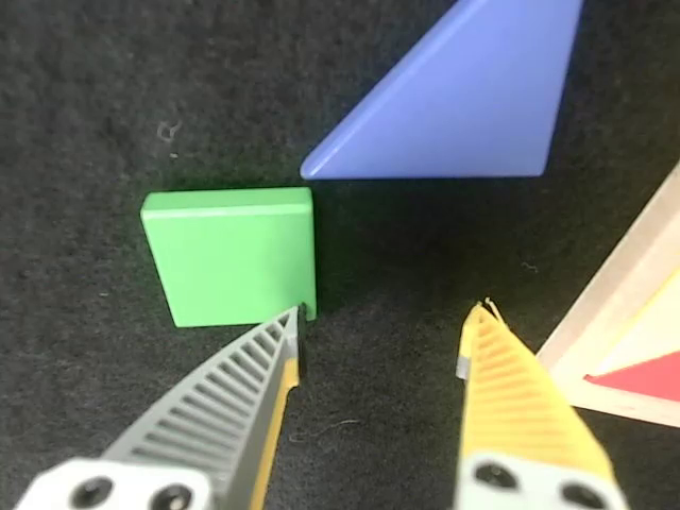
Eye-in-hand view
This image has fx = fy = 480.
If this photo were flipped left-to-right, would the periwinkle triangle located at x=457, y=106 appear to the left or right of the green square located at x=228, y=256? Format: JSON
Answer: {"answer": "left"}
To slide the green square located at x=228, y=256 toward the centre of the photo, which side of it should you push on, right or left? Format: JSON
Answer: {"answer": "left"}
